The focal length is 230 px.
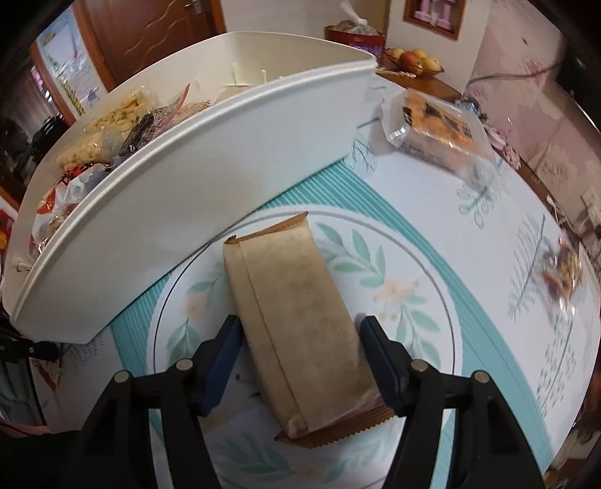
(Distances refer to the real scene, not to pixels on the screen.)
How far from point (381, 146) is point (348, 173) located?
0.051m

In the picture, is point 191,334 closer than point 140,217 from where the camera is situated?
No

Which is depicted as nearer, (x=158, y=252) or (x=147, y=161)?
(x=147, y=161)

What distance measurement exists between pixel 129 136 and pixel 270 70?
0.531 ft

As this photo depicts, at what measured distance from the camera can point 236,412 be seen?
4.23 inches

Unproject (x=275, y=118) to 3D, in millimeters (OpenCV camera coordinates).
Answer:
(-13, -70, 100)

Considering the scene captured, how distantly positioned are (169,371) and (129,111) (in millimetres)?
276

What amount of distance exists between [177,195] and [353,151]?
146 millimetres

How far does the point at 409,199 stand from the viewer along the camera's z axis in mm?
157

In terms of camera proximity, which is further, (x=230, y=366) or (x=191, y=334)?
(x=191, y=334)

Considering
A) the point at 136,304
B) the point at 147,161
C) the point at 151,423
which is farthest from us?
the point at 136,304

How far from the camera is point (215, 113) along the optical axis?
0.253ft

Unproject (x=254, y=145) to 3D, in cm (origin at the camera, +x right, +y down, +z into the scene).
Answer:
(-2.4, -5.9, 10.7)

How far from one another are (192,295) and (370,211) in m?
0.134

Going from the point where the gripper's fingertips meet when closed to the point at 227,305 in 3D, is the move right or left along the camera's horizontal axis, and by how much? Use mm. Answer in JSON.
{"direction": "left", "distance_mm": 46}

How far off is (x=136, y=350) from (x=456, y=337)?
0.709ft

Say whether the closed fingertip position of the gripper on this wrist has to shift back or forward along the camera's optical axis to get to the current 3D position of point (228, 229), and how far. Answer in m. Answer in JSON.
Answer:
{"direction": "forward", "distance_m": 0.024}

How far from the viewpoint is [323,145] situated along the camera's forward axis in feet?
0.466

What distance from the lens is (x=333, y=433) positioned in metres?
0.080

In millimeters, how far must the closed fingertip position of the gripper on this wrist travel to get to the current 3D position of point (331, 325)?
32

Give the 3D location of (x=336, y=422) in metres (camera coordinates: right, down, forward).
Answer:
(0.016, 0.073, 0.082)

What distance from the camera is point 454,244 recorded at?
0.141m

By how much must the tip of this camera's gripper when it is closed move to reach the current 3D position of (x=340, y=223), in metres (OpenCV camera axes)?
(0.025, -0.060, 0.022)

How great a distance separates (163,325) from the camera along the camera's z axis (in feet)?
0.425

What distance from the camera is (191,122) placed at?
0.243 ft

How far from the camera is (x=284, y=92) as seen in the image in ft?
0.286

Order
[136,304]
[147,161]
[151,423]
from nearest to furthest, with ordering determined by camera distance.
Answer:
[147,161]
[151,423]
[136,304]
